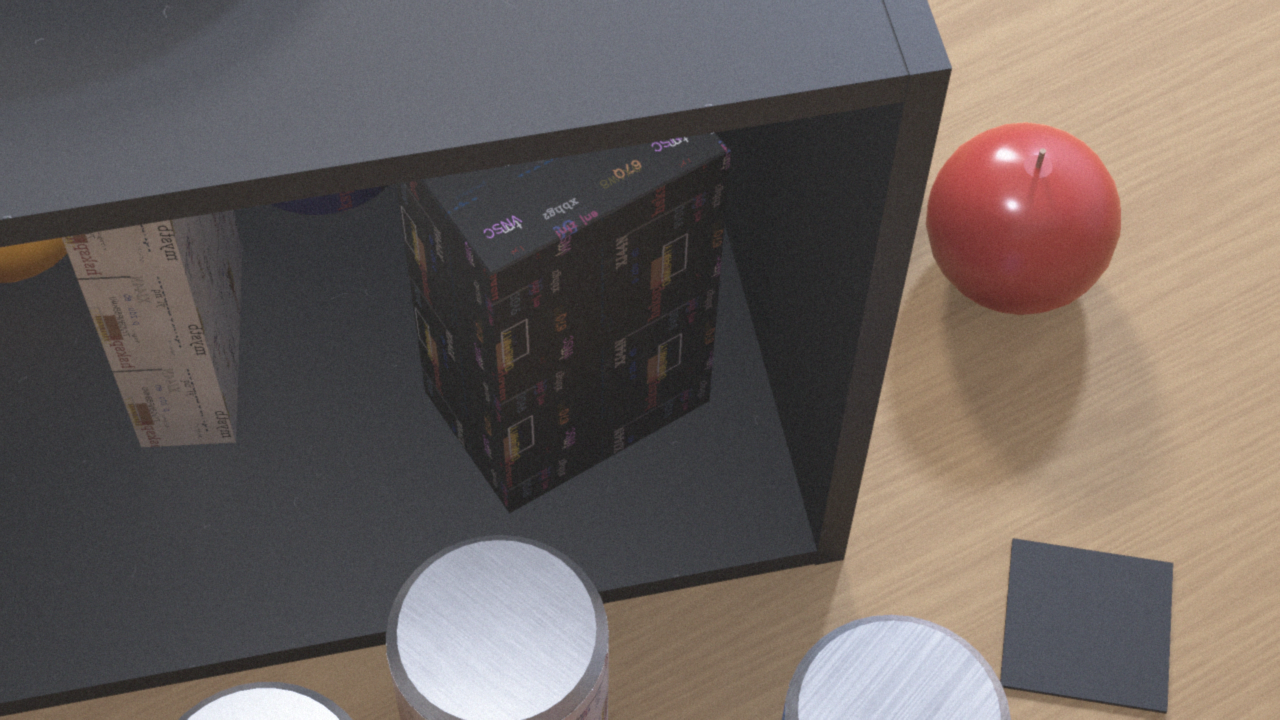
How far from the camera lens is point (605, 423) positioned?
2.719 ft

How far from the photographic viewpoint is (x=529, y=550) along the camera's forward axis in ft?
2.38

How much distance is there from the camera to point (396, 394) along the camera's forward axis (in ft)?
2.85

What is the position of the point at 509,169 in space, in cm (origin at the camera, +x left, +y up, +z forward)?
(4.4, 6.4, 71.8)

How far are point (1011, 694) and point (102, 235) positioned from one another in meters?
0.38

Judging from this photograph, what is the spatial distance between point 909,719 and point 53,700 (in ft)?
1.07

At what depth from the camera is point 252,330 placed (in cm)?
88.4

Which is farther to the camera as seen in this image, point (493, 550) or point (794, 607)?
point (794, 607)

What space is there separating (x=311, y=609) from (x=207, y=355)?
105 mm

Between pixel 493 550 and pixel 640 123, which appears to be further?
pixel 493 550

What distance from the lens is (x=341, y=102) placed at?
22.70 inches

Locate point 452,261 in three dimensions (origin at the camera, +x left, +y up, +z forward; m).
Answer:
(0.064, 0.034, 0.730)

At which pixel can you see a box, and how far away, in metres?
[567,303], 0.740 metres

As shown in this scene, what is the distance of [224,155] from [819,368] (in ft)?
0.90

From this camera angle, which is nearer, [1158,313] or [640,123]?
[640,123]

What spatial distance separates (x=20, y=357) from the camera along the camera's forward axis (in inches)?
34.46

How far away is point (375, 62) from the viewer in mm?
584

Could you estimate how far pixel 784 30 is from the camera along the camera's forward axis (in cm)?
59.2
